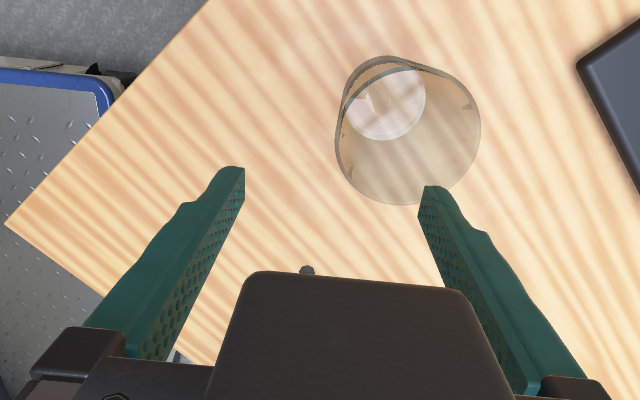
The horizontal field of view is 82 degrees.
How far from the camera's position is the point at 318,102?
0.850ft

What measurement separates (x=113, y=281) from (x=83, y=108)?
301 mm

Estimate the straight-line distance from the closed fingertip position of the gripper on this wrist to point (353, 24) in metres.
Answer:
0.130

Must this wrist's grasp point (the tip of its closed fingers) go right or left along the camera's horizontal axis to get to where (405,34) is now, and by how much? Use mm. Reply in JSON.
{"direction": "right", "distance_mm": 50}

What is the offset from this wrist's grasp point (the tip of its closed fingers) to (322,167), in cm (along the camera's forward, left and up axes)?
(11.3, 0.4, 2.2)

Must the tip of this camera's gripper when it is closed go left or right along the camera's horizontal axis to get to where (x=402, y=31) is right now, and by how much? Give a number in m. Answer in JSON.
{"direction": "right", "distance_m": 0.047}

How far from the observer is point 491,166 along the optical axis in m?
0.276

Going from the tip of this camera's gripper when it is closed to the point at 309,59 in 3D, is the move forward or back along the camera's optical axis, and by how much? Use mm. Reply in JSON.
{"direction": "forward", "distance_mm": 78}

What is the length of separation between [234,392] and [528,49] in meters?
0.276

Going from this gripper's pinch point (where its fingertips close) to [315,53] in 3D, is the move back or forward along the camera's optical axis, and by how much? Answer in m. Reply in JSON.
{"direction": "forward", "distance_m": 0.076}

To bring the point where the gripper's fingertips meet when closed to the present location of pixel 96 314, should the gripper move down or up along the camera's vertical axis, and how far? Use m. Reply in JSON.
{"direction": "down", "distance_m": 0.029}

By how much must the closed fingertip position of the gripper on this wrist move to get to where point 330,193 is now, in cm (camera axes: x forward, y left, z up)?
(12.3, -0.2, 0.2)

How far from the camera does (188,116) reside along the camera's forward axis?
0.268 metres

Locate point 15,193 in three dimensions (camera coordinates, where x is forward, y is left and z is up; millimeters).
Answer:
(581, 484, 10)

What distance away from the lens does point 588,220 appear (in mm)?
293

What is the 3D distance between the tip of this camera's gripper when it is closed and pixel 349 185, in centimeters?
12.1

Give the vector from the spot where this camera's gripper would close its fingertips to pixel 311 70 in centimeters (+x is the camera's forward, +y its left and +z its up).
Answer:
(8.1, 1.2, 8.5)

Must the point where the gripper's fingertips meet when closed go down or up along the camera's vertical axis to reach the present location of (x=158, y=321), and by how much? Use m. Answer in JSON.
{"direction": "down", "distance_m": 0.032}

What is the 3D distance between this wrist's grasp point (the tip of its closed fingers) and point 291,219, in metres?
0.140

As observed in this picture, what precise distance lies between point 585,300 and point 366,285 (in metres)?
0.374
